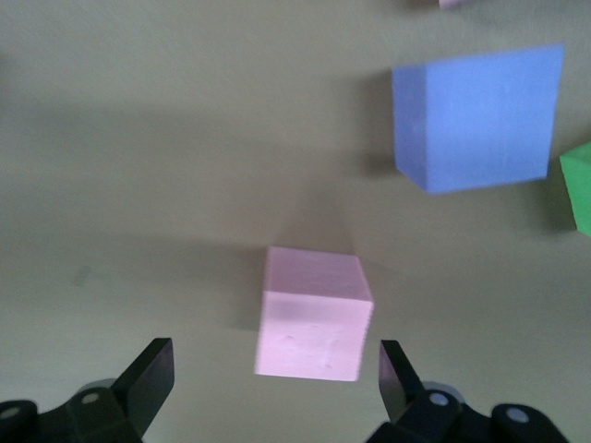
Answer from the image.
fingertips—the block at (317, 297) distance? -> 41 mm
